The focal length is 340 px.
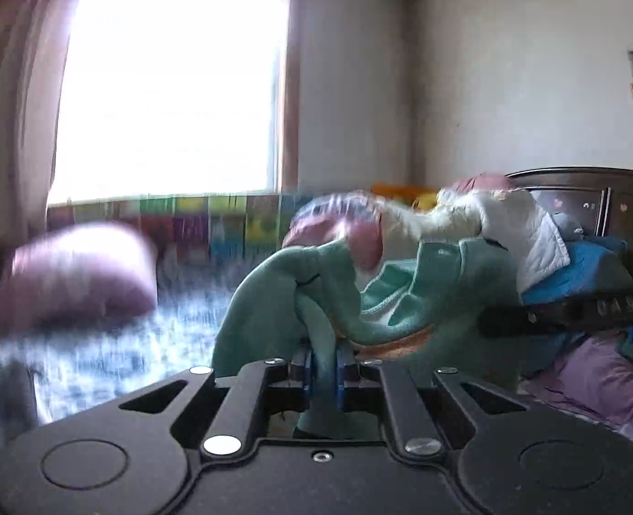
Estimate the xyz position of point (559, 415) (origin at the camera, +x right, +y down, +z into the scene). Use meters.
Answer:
(0.058, 0.037, 0.059)

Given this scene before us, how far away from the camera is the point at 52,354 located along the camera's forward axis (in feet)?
2.36

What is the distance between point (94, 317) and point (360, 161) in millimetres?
1456

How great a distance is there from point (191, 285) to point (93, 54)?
4.346 feet

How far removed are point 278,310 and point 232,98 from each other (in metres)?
1.70

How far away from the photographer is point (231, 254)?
163.6 cm

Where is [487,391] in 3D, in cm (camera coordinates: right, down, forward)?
(4.9, 3.8, 8.2)

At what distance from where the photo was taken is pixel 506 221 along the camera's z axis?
86.6 centimetres

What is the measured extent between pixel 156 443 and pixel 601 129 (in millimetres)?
1364

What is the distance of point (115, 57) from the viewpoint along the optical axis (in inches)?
50.33

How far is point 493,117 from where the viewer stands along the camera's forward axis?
1.30 meters

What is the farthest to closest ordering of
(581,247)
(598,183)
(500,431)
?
(598,183) → (581,247) → (500,431)

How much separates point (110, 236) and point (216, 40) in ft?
3.68

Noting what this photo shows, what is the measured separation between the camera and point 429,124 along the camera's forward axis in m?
1.72

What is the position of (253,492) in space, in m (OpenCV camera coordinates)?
(-0.011, 0.040, 0.047)

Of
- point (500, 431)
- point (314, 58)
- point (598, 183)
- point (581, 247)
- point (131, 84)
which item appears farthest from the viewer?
point (314, 58)

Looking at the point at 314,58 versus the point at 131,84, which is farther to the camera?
the point at 314,58

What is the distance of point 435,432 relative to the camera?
0.202ft

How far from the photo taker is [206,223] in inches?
61.29

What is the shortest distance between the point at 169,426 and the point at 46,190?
5.623 ft

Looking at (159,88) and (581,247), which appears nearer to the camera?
(581,247)

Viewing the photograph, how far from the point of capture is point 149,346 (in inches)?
33.27

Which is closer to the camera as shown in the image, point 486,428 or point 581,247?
point 486,428
